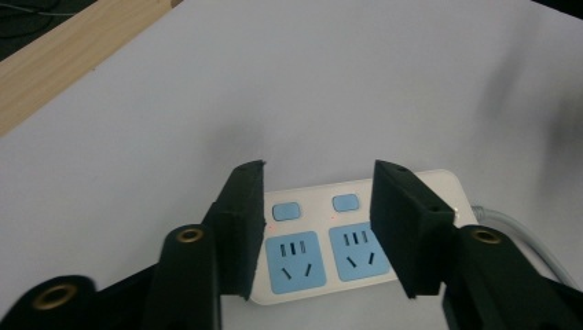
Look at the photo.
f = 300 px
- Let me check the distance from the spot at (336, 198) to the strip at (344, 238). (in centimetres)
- 3 centimetres
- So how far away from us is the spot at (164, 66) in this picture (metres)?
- 0.28 metres
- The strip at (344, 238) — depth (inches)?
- 8 inches
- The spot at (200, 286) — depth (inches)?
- 2 inches
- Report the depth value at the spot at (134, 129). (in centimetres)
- 25 centimetres
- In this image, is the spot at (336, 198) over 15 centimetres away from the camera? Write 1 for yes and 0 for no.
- 1
